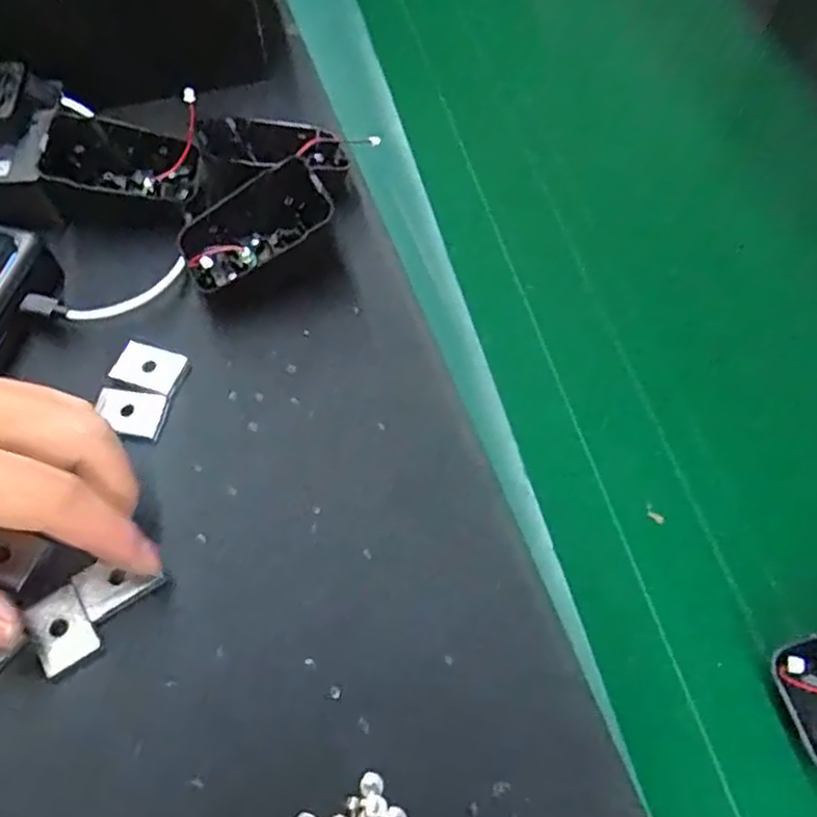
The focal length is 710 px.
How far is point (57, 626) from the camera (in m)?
0.248
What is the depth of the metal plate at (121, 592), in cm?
25.8
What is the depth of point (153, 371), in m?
0.302
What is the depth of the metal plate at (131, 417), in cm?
29.6
